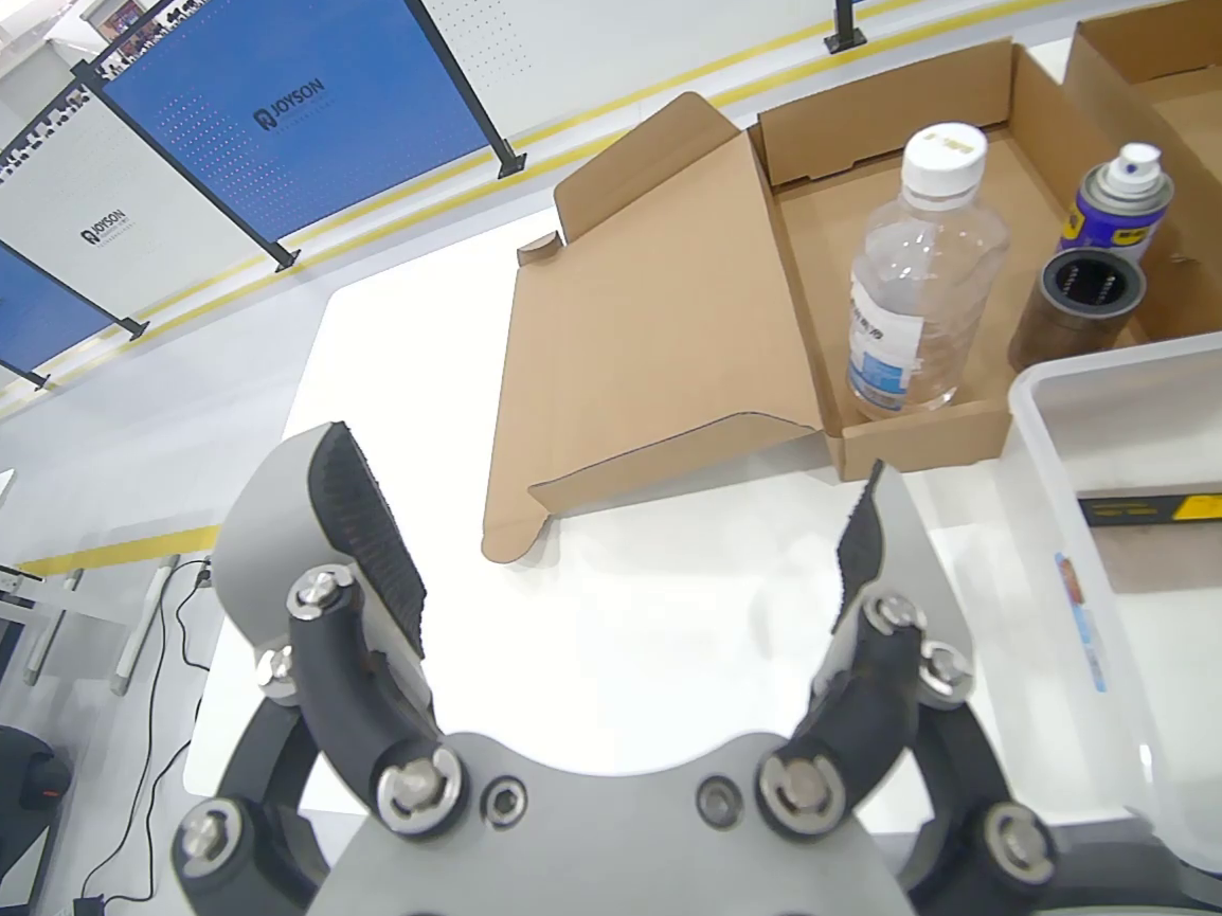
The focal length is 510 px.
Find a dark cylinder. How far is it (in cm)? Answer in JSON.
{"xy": [1077, 310], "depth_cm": 25.7}
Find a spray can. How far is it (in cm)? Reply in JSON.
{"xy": [1119, 209], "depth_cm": 25.1}
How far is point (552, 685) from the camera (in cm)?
34.2
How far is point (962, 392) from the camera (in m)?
0.329
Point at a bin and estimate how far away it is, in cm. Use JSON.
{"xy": [1077, 558], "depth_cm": 19.5}
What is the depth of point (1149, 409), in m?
0.250
